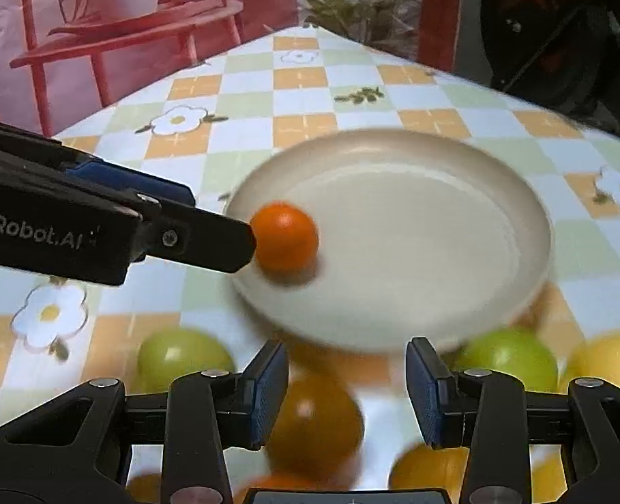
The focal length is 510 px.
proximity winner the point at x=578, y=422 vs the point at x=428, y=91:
The point at x=578, y=422
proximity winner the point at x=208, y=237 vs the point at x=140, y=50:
The point at x=208, y=237
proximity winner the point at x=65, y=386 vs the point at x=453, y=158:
The point at x=65, y=386
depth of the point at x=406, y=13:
1018 mm
